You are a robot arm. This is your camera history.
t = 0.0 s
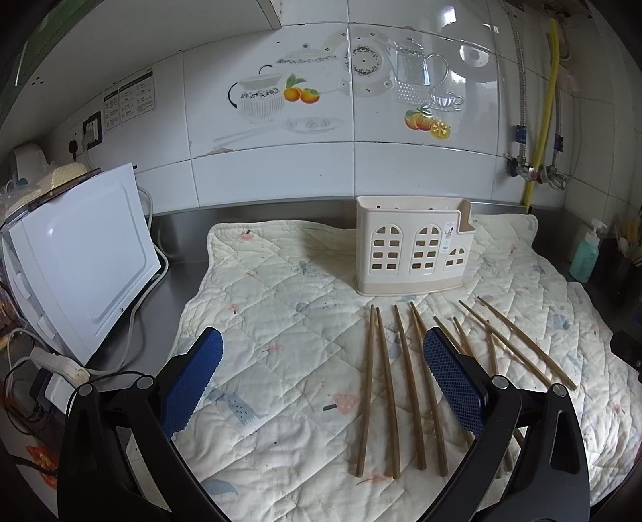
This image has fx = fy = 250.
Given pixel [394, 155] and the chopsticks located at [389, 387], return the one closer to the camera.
chopsticks located at [389, 387]
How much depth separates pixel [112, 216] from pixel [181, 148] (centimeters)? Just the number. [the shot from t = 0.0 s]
10.6
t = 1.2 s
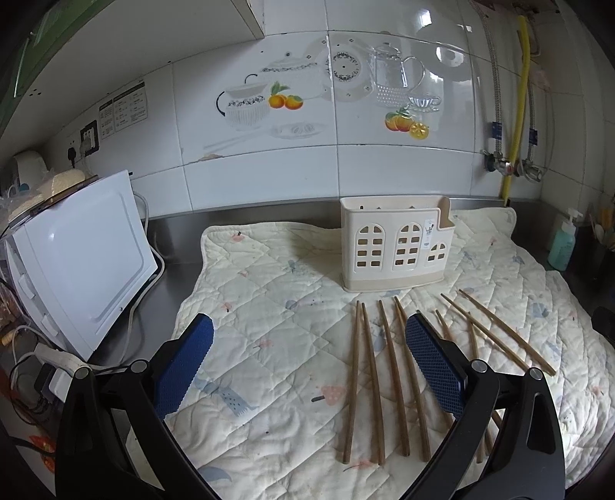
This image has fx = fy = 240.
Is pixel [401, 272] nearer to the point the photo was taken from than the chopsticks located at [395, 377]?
No
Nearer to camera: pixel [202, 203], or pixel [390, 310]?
pixel [390, 310]
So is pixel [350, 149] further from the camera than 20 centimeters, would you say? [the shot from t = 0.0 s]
Yes
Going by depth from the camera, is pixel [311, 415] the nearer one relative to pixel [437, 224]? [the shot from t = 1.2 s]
Yes
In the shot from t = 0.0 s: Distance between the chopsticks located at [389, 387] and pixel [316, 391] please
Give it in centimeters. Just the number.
7.9
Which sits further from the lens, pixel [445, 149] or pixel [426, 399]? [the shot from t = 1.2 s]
pixel [445, 149]
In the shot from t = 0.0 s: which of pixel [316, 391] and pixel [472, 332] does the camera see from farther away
pixel [472, 332]
